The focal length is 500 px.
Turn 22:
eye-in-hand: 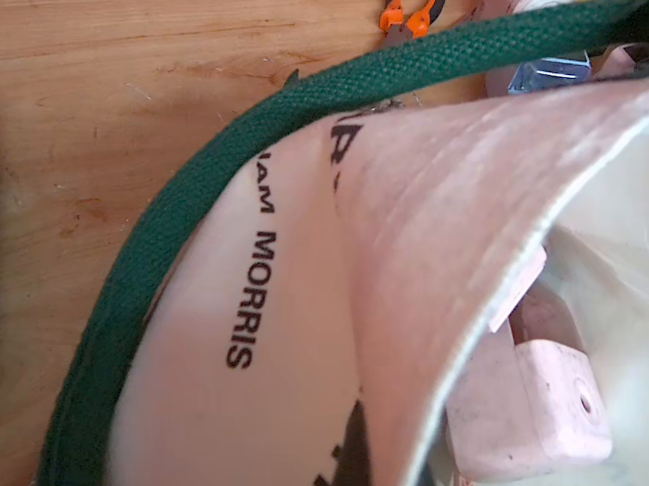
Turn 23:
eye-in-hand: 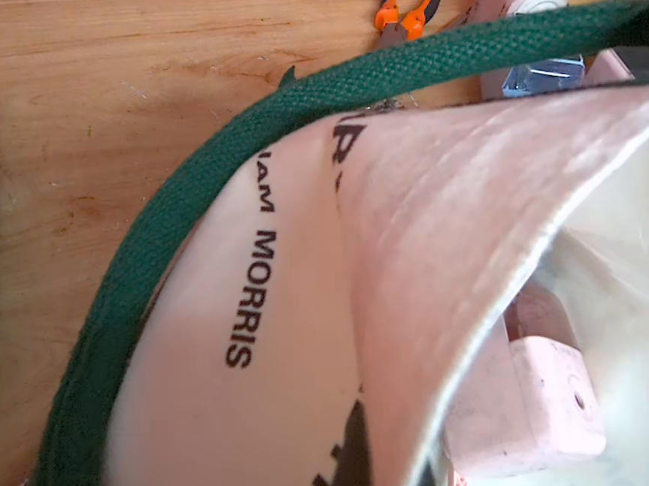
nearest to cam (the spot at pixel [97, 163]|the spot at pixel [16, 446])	the spot at pixel [16, 446]
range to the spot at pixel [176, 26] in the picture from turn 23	42.2cm
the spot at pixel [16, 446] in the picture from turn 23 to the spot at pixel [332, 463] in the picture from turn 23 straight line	24.5cm
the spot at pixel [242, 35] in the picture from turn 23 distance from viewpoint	42.4cm
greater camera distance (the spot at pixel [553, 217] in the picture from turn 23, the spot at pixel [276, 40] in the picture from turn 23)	the spot at pixel [276, 40] in the picture from turn 23
